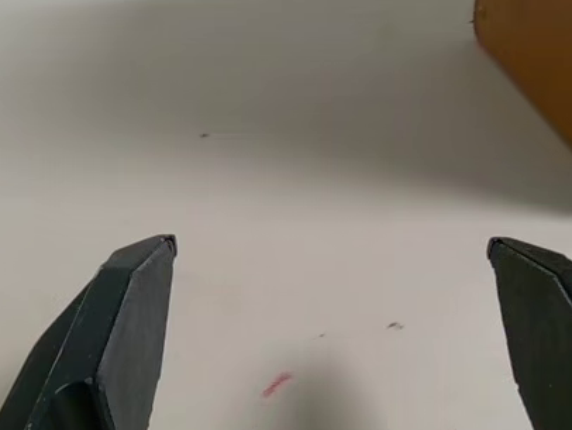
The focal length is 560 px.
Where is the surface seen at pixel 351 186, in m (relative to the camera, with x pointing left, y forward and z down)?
(-0.024, 0.199, -0.010)

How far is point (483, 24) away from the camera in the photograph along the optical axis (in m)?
0.264

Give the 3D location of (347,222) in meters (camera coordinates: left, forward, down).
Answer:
(-0.020, 0.184, 0.002)

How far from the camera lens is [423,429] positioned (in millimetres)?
126

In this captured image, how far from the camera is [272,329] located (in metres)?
0.152

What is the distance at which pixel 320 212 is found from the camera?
0.620 ft

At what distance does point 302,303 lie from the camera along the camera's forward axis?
158 mm

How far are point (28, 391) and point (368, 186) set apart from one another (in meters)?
0.148

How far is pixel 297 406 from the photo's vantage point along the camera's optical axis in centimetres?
13.4

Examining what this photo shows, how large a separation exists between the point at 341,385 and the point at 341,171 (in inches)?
3.57

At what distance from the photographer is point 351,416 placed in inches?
5.15

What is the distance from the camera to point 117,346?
0.074 m

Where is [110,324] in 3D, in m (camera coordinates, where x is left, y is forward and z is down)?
(0.023, 0.074, 0.015)

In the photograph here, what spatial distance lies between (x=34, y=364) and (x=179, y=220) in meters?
0.122

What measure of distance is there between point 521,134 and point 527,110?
0.019 m

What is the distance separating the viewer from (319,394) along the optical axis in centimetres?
13.6
